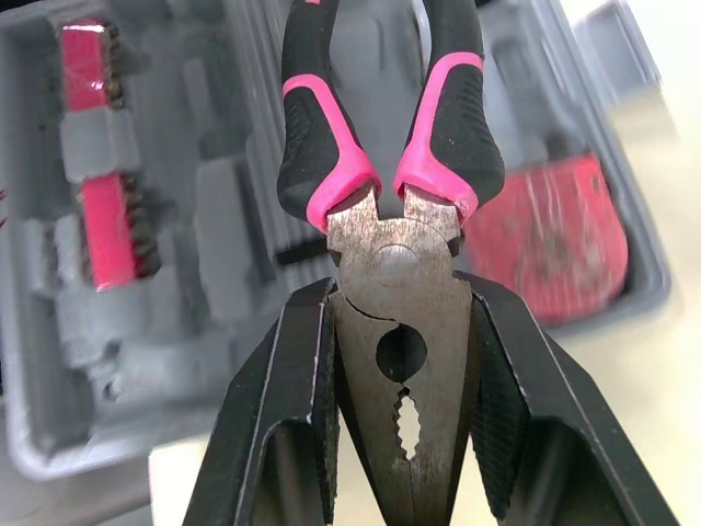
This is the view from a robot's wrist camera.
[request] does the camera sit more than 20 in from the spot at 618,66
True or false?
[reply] False.
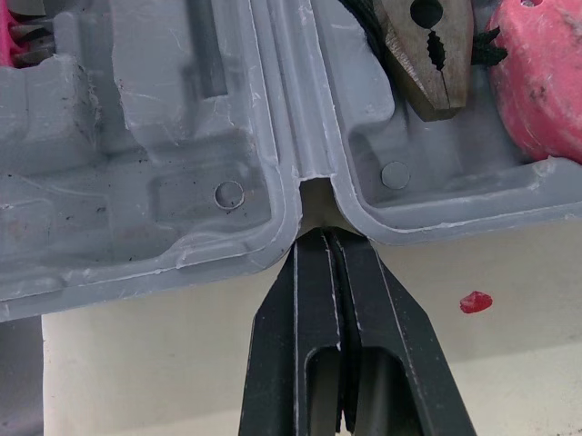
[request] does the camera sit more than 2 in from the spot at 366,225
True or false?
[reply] True.
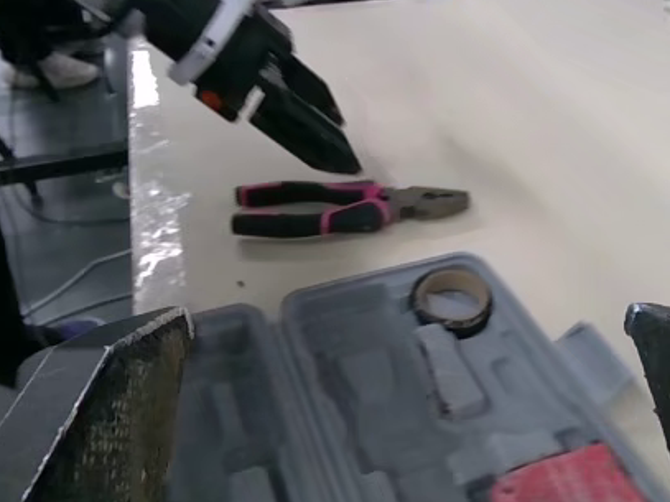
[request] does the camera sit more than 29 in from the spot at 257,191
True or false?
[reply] False.
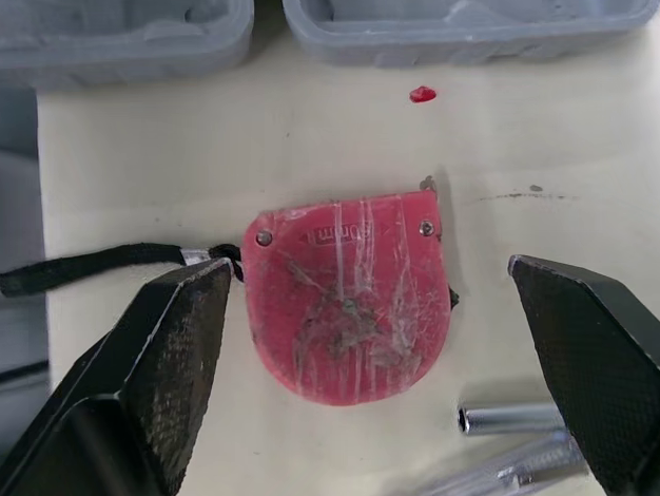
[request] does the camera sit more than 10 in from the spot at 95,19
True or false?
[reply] False.
